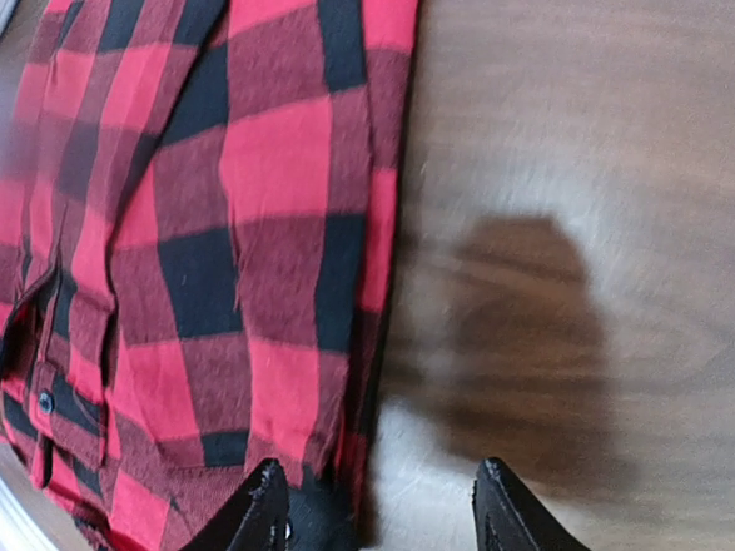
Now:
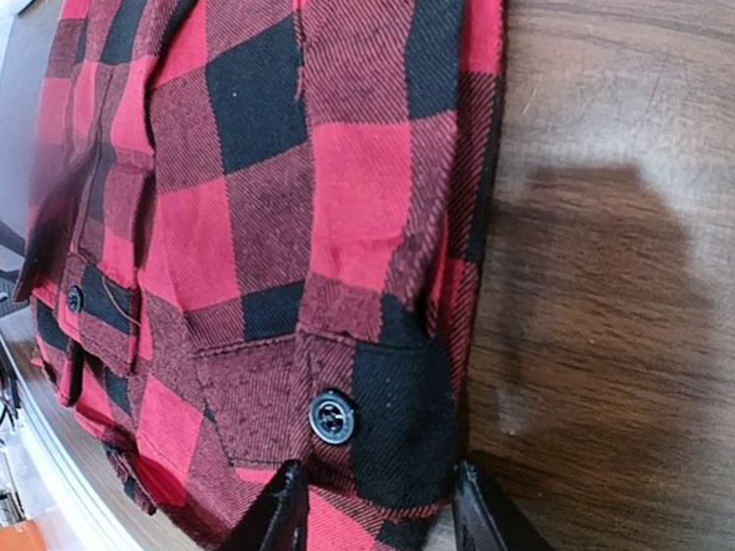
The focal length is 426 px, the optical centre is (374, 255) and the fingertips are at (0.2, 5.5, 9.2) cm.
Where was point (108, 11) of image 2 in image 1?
[60, 133]
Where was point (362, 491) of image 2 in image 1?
out of view
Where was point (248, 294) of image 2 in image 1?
[205, 433]
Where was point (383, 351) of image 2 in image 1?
[305, 493]
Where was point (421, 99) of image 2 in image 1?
[325, 336]
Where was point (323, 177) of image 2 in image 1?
[258, 376]
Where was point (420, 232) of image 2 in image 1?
[324, 433]
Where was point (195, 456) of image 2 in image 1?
[165, 535]
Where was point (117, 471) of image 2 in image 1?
[87, 538]
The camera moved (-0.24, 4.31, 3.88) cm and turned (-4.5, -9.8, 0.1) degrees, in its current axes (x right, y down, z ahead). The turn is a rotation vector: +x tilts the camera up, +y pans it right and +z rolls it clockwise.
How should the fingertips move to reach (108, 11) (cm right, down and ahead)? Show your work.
In image 1: (60, 133)
Lens distortion: too large to triangulate
Depth ≈ 15.7 cm
Right of the camera ≈ -13.1 cm
Down from the camera ≈ -12.0 cm
Offset = (right, down, depth) - fingertips = (-13.1, -12.0, 15.7) - (0.2, 5.5, 9.2) = (-13.3, -17.5, 6.5) cm
Between the fingers? no
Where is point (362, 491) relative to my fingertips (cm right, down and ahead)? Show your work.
In image 1: out of view, so can't triangulate
Depth ≈ 8.9 cm
Right of the camera ≈ -0.3 cm
Down from the camera ≈ 5.5 cm
Offset = (right, down, depth) - fingertips = (-0.3, 5.5, 8.9) - (0.2, 5.5, 9.2) = (-0.5, 0.0, -0.3) cm
Between the fingers? yes
